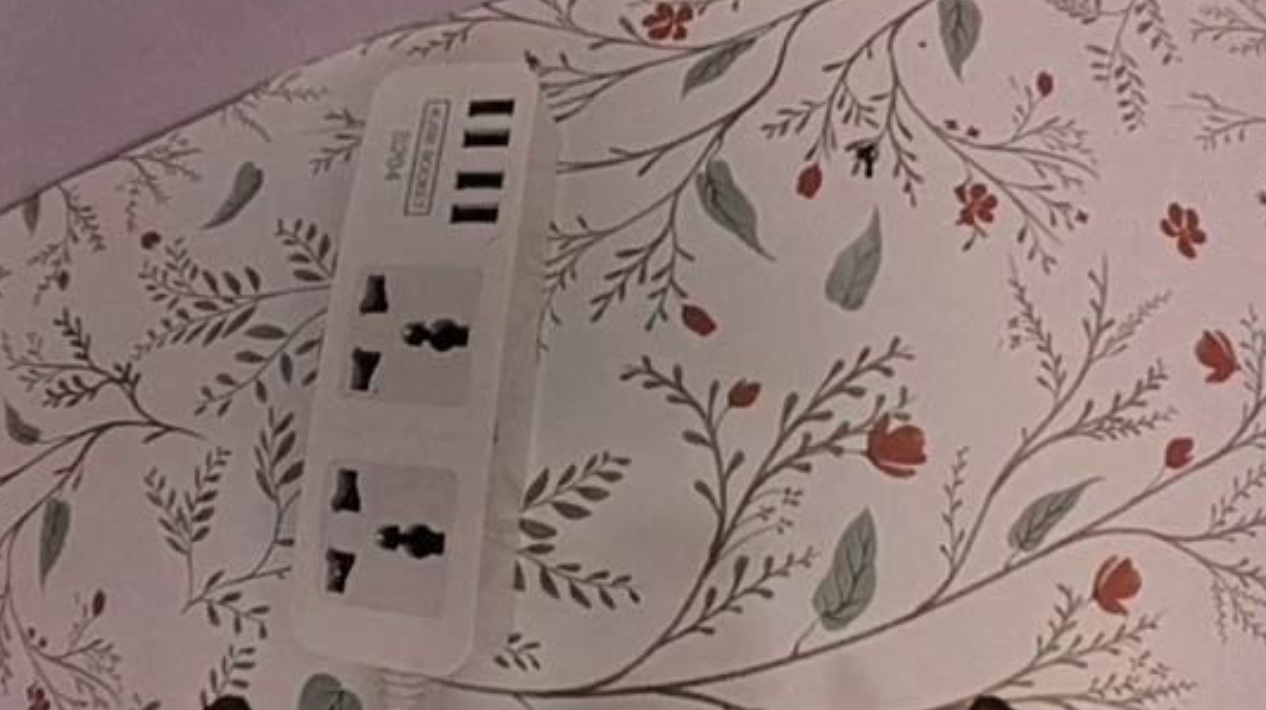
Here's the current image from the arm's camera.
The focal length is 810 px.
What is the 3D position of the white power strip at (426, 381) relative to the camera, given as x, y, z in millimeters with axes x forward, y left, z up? (192, 43, -10)
